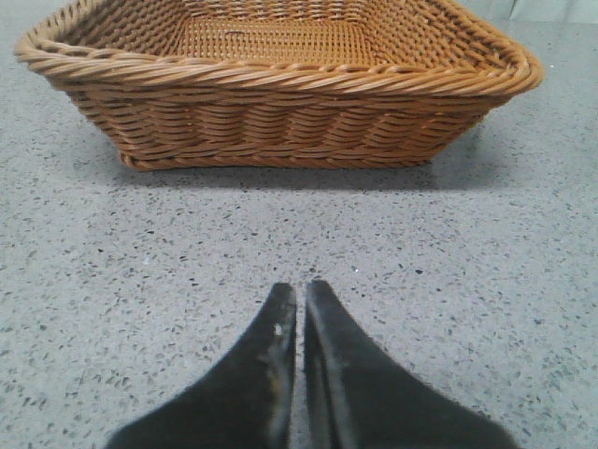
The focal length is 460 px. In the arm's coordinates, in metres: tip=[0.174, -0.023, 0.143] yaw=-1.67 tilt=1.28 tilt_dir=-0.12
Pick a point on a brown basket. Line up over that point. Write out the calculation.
Brown basket: at (281, 104)
Where the gripper would land: (286, 413)
Gap right in the image: about -0.008 m
Gap up in the image: about 0.115 m
Image right, in the arm's axes = (cos(yaw), sin(yaw)) = (cos(-1.67), sin(-1.67)) = (-0.099, -0.995)
Image up, in the arm's axes = (-sin(yaw), cos(yaw)) = (0.995, -0.099)
Move = gap right * image right + gap up * image up = -0.008 * (-0.099, -0.995) + 0.115 * (0.995, -0.099) = (0.115, -0.003) m
Target = tip + move = (0.174, -0.023) + (0.115, -0.003) = (0.289, -0.026) m
Length of the move = sqrt(0.115^2 + (-0.003)^2) = 0.115 m
Already lined up (within 0.02 m)? 0.115 >= 0.02, so no
